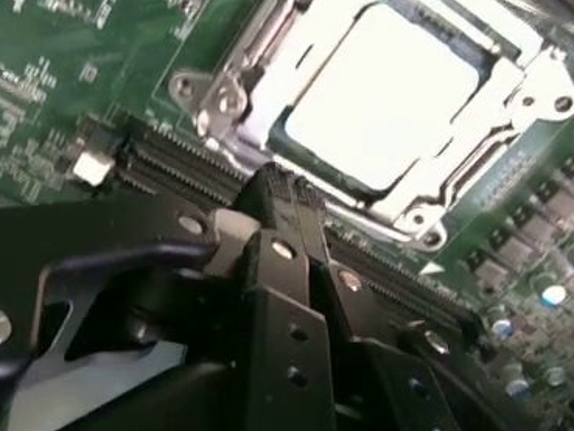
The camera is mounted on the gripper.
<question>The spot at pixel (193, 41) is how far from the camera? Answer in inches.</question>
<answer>roughly 6.8 in</answer>
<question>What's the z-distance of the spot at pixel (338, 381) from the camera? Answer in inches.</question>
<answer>roughly 4.1 in</answer>
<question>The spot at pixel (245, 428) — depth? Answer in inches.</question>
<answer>roughly 2.7 in</answer>
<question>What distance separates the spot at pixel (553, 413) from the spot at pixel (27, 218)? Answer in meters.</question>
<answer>roughly 0.235 m</answer>
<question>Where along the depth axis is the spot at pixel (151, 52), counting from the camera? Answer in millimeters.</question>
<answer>roughly 173 mm</answer>
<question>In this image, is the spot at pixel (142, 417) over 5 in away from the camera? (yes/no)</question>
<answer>no</answer>
